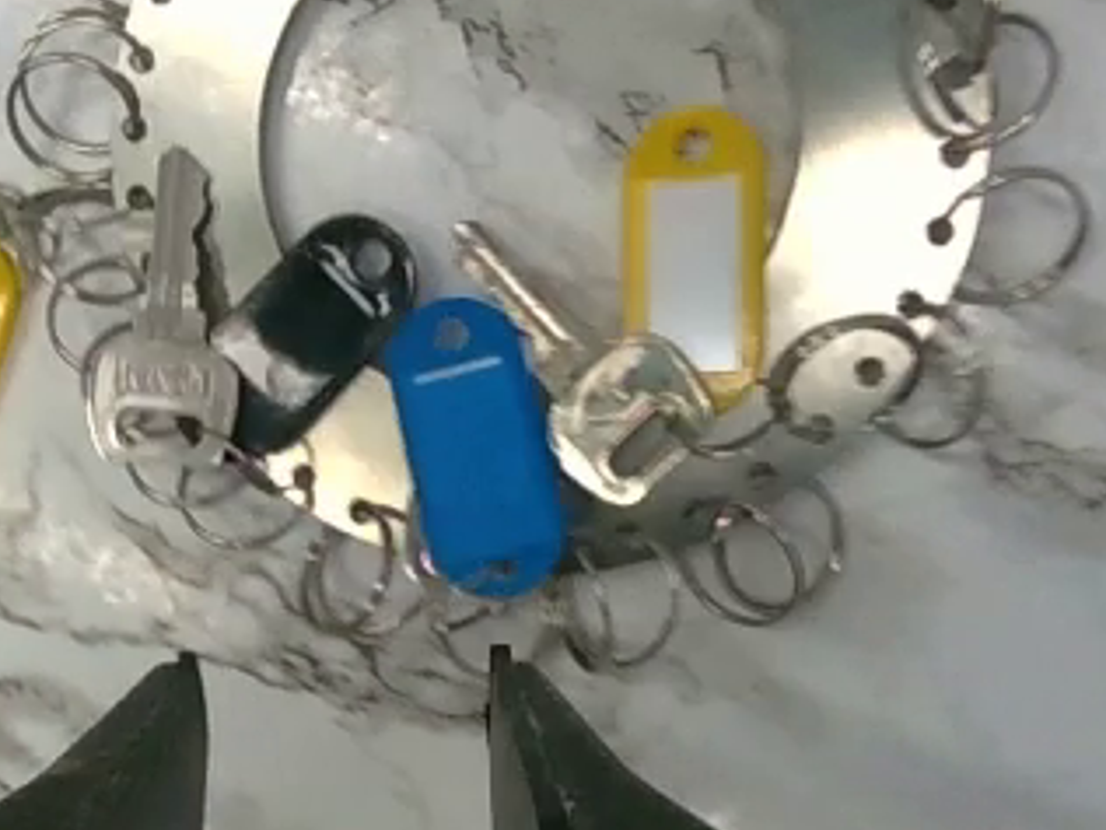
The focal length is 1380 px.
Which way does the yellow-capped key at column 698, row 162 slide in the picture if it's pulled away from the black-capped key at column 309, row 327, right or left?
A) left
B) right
B
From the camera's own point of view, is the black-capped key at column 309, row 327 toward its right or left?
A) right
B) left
B
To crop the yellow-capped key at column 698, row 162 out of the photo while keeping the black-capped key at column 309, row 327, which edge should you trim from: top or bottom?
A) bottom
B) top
B
